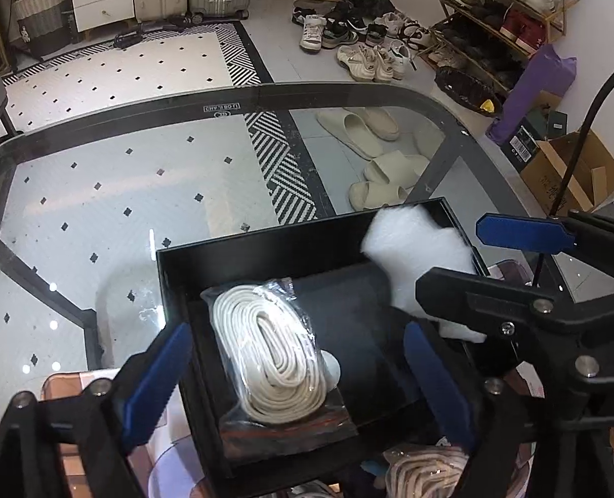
Prompt: Determine the additional camera distance of point column 114, row 53 over point column 367, row 454. Reply in plain English.
Response: The extra depth of point column 114, row 53 over point column 367, row 454 is 37.3 inches.

Prompt: Need to know if point column 187, row 114 is further from the camera than point column 440, row 118. Return a boolean.
Response: false

Prompt: Can you tell how far point column 261, row 154 is from the camera? Reply in plain English.
Response: The distance between the camera and point column 261, row 154 comes out to 34.1 inches.

Prompt: Is point column 365, row 452 at less than 8.7 inches from the camera? Return a boolean.
Response: true

Prompt: Could you estimate how far point column 205, row 415 is from the camera? Reply in plain English.
Response: From the viewpoint of this photo, point column 205, row 415 is 5.0 inches away.

